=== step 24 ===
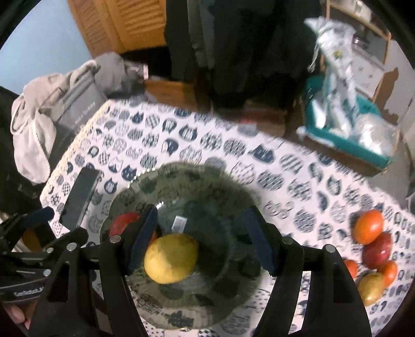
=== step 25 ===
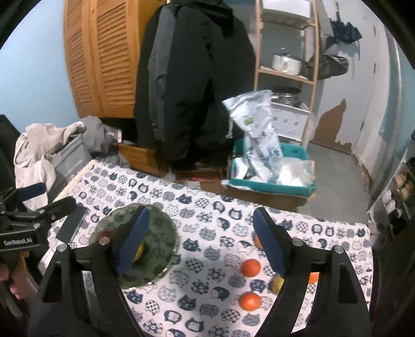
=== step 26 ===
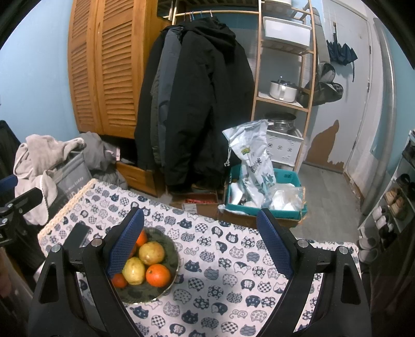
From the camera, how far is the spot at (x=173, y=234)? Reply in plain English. Maybe 45.6 cm.
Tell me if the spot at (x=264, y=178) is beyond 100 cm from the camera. no
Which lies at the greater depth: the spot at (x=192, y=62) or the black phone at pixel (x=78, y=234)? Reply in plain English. the spot at (x=192, y=62)
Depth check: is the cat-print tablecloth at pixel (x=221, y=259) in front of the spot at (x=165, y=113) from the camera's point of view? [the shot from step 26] yes
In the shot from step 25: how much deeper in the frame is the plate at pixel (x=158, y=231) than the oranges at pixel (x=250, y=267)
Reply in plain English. Looks like 11.6 cm.
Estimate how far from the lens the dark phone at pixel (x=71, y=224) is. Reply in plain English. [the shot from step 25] It's about 37.9 cm away.
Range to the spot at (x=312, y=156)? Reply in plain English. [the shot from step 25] It's 124.0 cm away.
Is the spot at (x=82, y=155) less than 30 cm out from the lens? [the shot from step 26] no
